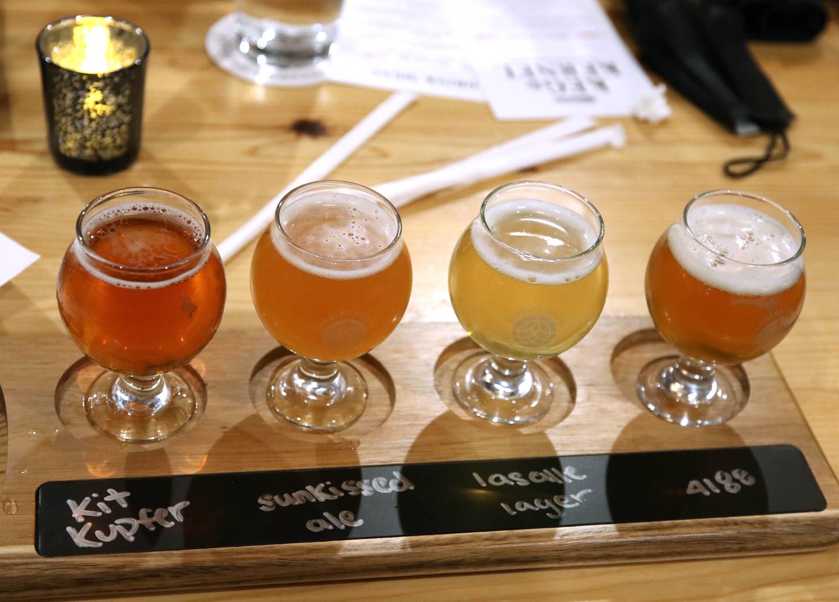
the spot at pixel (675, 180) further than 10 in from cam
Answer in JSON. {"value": true}
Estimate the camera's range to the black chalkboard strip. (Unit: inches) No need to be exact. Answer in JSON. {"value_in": 22}
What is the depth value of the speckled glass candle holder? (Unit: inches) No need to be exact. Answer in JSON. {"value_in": 25}
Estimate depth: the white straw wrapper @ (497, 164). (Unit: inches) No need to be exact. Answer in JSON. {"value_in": 28}
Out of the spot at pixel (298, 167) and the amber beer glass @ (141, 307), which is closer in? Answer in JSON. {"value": "amber beer glass @ (141, 307)"}
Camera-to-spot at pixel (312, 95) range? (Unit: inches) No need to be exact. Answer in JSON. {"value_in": 30}
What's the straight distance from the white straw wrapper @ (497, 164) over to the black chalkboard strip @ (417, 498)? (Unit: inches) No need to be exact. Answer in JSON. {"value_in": 9}
